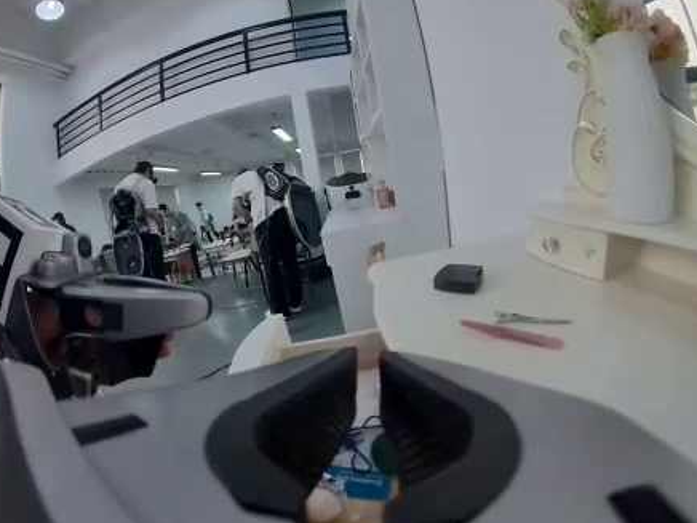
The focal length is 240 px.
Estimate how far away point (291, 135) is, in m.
3.93
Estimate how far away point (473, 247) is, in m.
0.52
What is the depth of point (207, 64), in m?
2.75
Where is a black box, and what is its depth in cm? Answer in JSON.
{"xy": [458, 280], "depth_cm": 33.5}
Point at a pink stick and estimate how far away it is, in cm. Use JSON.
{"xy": [512, 335], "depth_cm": 22.3}
